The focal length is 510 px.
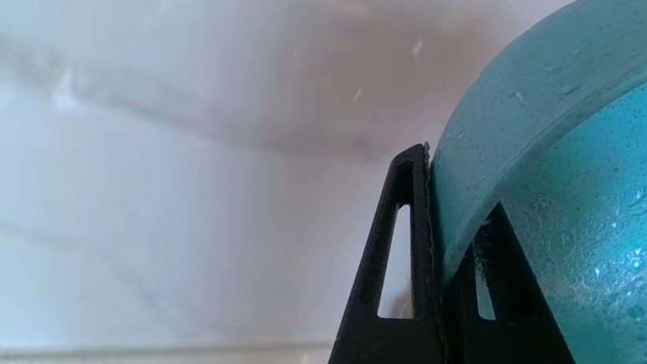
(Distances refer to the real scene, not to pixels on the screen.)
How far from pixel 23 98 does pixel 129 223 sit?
0.114 metres

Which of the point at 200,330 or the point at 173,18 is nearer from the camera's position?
the point at 173,18

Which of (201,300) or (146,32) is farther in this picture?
(201,300)

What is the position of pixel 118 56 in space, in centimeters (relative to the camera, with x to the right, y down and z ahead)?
(-13.5, -8.3, 35.7)

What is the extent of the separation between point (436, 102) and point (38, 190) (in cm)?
30.4

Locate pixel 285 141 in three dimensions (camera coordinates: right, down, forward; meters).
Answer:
(-0.028, -0.031, 0.404)

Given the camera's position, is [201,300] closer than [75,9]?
No

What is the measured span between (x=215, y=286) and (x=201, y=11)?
231 mm

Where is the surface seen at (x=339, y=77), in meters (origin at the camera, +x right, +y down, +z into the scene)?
(0.014, -0.078, 0.388)

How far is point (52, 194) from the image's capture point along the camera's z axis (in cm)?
39.4

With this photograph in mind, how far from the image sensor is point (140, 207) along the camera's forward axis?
410mm

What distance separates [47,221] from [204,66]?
0.168m

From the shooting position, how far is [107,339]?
46.4cm

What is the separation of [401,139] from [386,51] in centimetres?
7.1

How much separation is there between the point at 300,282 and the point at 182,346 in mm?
123

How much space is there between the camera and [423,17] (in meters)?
0.377

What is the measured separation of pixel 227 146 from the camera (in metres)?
0.399

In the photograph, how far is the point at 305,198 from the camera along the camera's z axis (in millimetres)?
432

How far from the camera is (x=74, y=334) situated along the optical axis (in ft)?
1.498

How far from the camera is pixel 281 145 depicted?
0.405 metres

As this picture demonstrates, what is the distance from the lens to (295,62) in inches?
14.85
